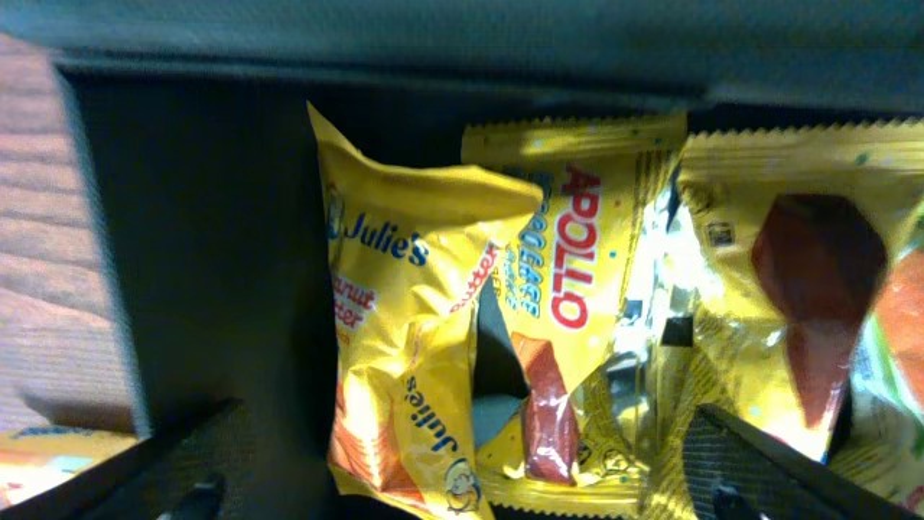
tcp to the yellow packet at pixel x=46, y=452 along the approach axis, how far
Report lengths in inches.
About 2.2 inches
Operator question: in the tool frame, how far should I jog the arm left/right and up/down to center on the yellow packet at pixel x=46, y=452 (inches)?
Left: 6.3 inches, down: 2.8 inches
